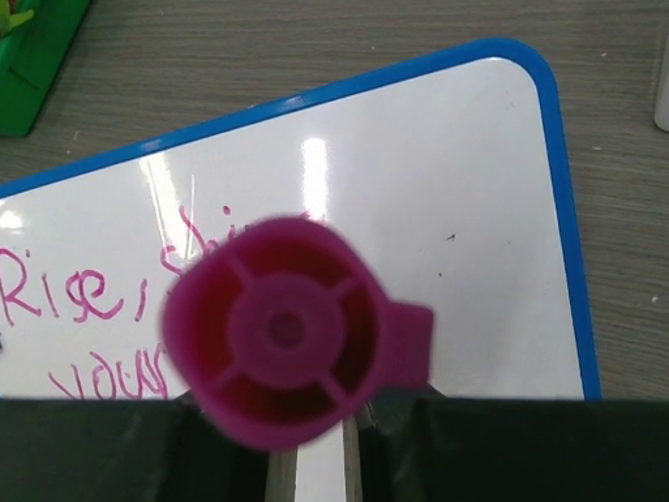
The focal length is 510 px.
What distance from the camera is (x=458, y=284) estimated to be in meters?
0.186

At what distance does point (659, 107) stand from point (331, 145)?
7.52 inches

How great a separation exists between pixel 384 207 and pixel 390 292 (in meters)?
0.033

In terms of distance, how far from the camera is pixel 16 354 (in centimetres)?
25.5

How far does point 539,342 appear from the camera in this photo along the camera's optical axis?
0.601 ft

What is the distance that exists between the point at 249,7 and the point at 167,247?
306 mm

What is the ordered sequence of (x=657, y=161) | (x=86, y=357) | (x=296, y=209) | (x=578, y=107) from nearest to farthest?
(x=296, y=209) < (x=86, y=357) < (x=657, y=161) < (x=578, y=107)

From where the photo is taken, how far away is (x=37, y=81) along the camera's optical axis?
499 millimetres

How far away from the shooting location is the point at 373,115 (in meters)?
0.179

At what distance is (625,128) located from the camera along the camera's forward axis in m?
0.286

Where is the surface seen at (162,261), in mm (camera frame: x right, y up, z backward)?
(-76, -5, -223)

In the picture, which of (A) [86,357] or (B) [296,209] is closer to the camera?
(B) [296,209]

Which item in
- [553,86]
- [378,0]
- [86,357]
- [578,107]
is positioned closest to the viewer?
[553,86]

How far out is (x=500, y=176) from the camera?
0.172m

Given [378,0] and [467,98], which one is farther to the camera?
[378,0]

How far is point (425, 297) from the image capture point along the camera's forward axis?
7.54 inches

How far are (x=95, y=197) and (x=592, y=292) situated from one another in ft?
0.806

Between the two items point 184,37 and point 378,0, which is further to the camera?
point 184,37

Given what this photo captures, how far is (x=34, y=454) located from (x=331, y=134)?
16.4 cm

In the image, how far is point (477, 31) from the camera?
34.5 centimetres

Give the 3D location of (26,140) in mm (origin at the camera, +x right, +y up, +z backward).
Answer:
(-309, 111, -506)

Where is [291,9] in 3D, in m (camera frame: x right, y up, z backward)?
(-0.036, 0.199, -0.422)

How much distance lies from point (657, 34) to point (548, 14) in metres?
0.065
